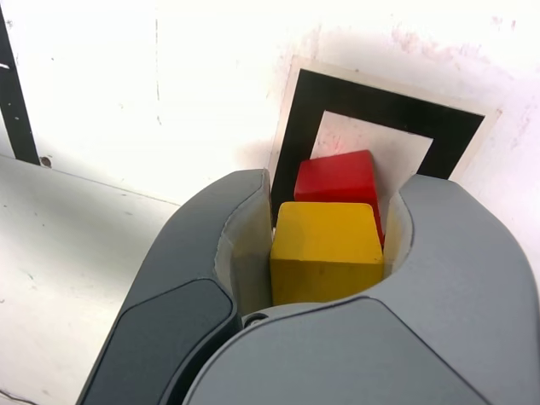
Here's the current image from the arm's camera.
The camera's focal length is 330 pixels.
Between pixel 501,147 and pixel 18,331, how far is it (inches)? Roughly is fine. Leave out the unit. 20
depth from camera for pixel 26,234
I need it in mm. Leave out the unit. 287
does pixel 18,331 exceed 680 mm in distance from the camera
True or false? False
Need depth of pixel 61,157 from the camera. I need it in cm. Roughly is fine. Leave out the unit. 23
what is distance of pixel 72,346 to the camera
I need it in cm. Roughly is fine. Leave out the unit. 38
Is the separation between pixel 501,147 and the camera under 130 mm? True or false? False
